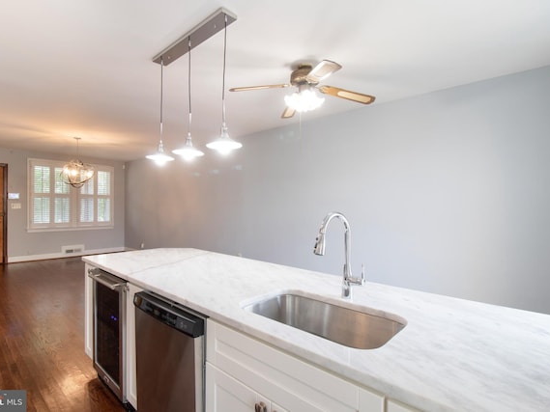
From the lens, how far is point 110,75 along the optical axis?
2.54 metres

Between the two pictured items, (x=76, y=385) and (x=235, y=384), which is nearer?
(x=235, y=384)

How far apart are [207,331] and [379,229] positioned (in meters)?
2.61

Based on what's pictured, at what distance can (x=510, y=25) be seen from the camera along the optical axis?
1925mm

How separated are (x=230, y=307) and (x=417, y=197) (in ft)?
8.52

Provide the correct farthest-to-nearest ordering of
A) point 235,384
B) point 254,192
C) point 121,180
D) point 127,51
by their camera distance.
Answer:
point 121,180 → point 254,192 → point 127,51 → point 235,384

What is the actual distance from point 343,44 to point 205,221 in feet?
13.6

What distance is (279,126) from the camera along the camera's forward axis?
430 cm

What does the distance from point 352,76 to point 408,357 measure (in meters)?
2.43

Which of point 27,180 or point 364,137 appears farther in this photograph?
point 27,180

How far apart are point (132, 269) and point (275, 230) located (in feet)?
8.56

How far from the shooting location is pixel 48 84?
8.84ft

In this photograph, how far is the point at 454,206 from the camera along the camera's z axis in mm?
2917

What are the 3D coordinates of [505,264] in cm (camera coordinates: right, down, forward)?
(209, 54, 267)

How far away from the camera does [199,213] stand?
18.5ft

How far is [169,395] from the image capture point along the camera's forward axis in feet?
4.64

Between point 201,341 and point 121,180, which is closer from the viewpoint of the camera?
point 201,341

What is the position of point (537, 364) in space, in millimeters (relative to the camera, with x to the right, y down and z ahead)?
(775, 468, 869)

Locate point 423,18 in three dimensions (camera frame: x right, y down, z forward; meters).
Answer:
(0.93, -1.18, 1.84)

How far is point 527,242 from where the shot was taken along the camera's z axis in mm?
2573

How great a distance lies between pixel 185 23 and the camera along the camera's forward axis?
183cm

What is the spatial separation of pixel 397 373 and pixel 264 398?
50 centimetres

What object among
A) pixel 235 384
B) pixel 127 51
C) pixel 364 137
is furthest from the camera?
pixel 364 137
